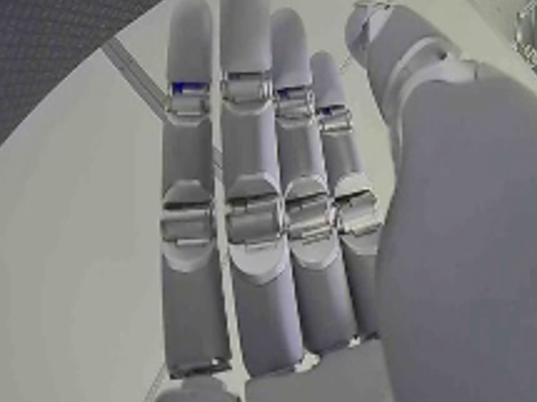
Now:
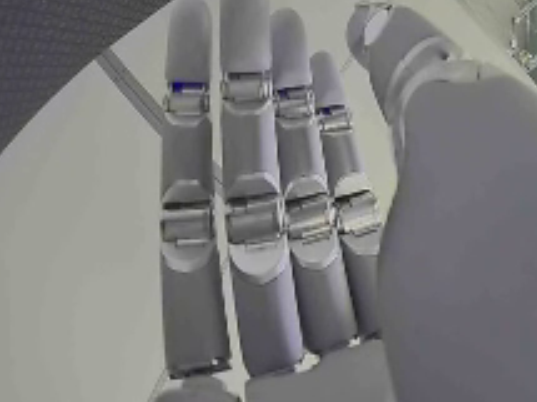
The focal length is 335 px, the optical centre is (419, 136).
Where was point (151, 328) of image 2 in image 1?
[154, 316]
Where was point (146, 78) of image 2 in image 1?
[152, 68]
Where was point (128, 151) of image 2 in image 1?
[133, 139]
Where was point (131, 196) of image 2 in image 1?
[135, 184]
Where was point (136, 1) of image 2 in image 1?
out of view
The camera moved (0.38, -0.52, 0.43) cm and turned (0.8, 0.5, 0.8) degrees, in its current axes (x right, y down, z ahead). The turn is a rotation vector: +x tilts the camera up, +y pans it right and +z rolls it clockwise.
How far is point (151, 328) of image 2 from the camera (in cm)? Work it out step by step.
Match in image 1: (154, 316)
Lens distortion: too large to triangulate
Depth by eye ≈ 71.7 cm
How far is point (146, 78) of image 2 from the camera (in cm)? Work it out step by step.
Match in image 1: (152, 68)
Lens distortion: too large to triangulate
Depth by eye ≈ 82.0 cm
